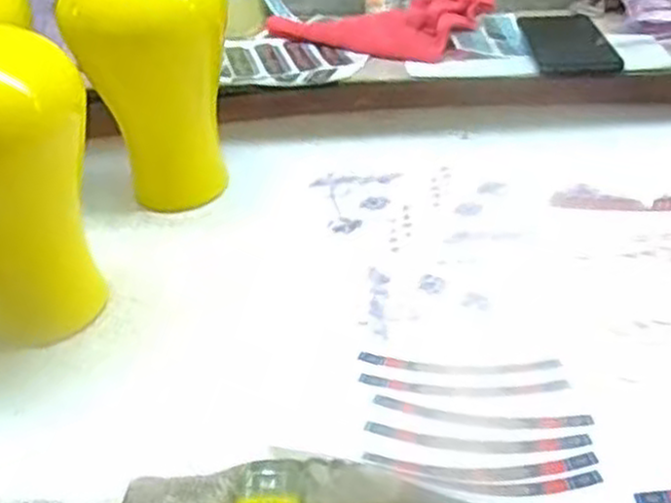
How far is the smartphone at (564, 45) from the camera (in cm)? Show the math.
Edge pixels: (517, 19), (623, 68)
Real span across the line of sight ≈ 11.5 cm
Span in the image = sqrt((623 - 517)^2 + (68 - 19)^2) = 117 px
Focal length ≈ 780 px
Depth = focal length * real span / span in the image = 780 * 11.5 / 117 = 76.7 cm
